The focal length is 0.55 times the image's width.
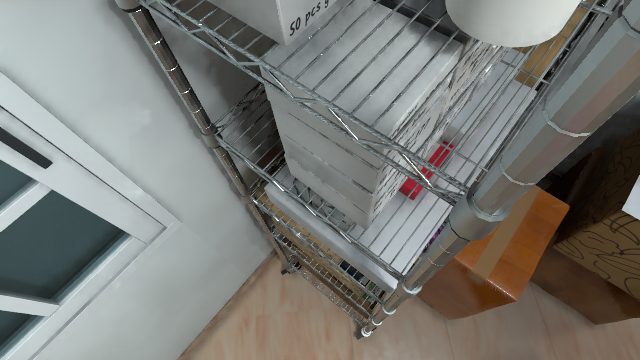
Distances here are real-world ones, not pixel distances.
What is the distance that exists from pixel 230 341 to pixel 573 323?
5.260ft

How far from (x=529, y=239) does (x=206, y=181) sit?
1001mm

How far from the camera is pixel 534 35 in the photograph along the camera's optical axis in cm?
30.7

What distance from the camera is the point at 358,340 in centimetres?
168.3

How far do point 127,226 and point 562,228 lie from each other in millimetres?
1460

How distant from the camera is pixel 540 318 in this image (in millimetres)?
1681

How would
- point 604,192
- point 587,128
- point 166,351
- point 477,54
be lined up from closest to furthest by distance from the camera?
point 587,128 → point 477,54 → point 604,192 → point 166,351

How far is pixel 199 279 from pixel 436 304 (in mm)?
1034

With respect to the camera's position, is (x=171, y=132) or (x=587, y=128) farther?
(x=171, y=132)

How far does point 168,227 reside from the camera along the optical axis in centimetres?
97.9

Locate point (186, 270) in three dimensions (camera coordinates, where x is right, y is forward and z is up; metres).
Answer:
(-0.454, 1.223, -0.308)

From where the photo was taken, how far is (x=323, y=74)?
0.377 metres

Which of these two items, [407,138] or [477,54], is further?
[477,54]

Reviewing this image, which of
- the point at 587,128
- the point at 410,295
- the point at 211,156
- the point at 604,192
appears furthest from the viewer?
the point at 604,192

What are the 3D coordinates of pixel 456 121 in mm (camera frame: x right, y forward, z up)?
(298, 785, 128)

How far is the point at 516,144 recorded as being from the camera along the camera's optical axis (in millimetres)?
191

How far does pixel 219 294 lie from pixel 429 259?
1390mm

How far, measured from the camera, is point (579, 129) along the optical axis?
155 mm

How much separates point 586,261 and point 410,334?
0.794m

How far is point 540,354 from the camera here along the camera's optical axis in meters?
1.616

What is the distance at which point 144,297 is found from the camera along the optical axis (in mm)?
1108

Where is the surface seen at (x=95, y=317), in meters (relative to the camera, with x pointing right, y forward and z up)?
(-0.604, 0.968, -0.370)
